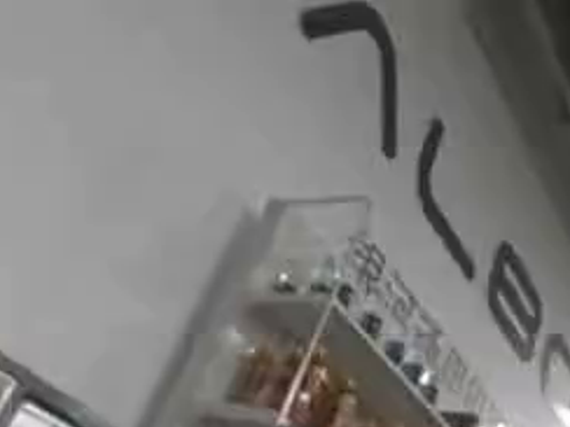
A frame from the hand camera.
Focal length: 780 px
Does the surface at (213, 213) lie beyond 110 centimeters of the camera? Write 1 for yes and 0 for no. 1
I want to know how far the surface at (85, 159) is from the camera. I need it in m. 1.941 meters
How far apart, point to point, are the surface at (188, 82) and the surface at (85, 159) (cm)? 39.8 centimeters
